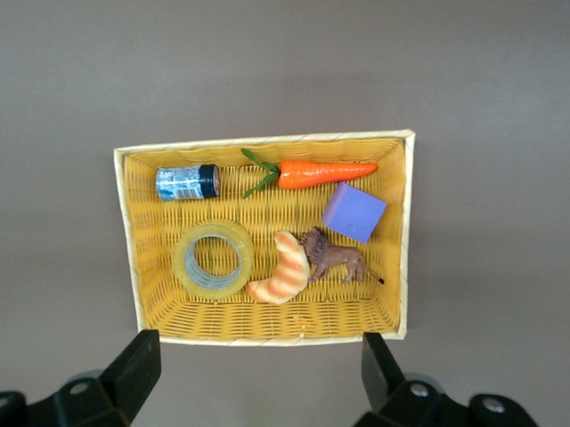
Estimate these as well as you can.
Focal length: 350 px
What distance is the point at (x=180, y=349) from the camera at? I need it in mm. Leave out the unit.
569

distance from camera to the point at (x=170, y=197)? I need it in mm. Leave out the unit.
471

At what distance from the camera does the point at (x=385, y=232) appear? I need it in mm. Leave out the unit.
499

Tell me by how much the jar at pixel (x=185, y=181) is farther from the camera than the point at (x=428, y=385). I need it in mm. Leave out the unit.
357

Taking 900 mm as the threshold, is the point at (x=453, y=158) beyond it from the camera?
no

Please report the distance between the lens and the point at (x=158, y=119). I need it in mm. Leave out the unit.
501

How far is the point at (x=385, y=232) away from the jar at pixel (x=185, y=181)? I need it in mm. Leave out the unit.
289

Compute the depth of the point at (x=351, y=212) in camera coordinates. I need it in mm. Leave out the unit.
456

